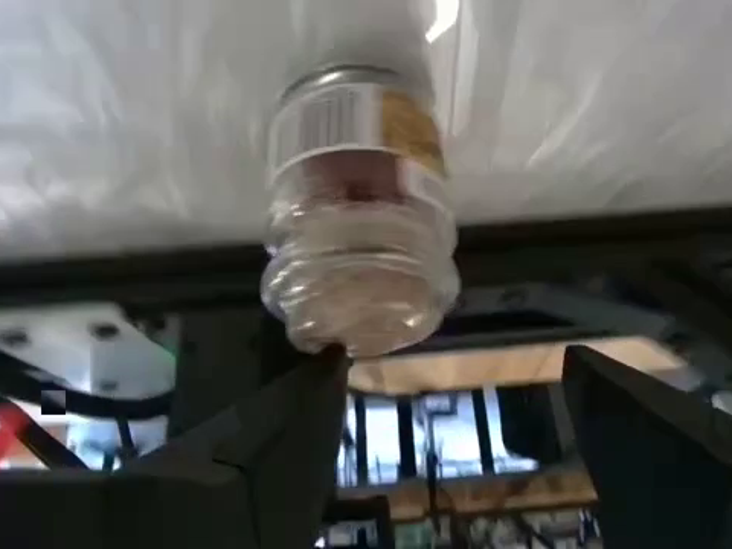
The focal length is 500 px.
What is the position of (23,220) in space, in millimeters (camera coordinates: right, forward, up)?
(-102, 156, 16)

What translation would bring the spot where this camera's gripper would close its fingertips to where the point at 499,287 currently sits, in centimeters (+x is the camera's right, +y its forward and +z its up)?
(2.5, 5.5, 1.6)

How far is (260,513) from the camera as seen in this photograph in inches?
2.44

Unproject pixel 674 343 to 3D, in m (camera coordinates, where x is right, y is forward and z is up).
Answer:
(0.103, 0.155, -0.023)

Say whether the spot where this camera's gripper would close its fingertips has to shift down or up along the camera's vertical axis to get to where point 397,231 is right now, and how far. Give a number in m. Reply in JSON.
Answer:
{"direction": "up", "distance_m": 0.029}

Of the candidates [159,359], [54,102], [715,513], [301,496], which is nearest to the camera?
[715,513]

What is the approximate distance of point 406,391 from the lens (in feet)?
1.012

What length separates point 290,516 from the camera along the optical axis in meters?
0.073

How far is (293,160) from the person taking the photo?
0.105 meters

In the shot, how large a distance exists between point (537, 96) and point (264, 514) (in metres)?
0.112

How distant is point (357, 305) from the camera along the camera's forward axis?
0.097m

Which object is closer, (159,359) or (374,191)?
(374,191)

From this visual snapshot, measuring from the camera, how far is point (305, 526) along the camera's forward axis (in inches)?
3.10

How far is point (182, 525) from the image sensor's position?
46 mm

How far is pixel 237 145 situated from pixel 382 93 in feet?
0.150

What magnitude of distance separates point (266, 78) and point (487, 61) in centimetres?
5.1

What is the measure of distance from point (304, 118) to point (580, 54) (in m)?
0.066

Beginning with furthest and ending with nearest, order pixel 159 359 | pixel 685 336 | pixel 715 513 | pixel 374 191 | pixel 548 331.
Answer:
1. pixel 548 331
2. pixel 159 359
3. pixel 685 336
4. pixel 374 191
5. pixel 715 513

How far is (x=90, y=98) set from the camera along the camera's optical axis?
0.391 feet

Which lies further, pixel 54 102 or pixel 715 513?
pixel 54 102

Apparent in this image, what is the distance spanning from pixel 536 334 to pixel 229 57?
170 millimetres

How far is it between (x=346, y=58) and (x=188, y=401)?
105 mm

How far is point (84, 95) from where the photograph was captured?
0.388 ft

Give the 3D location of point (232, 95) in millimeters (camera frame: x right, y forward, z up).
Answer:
(-31, 120, 42)

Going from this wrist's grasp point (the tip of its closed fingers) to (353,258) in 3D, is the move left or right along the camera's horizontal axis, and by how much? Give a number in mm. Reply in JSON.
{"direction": "left", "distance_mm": 23}

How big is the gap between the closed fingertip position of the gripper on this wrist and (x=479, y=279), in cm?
6.0

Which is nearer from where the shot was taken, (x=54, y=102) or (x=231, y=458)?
(x=231, y=458)
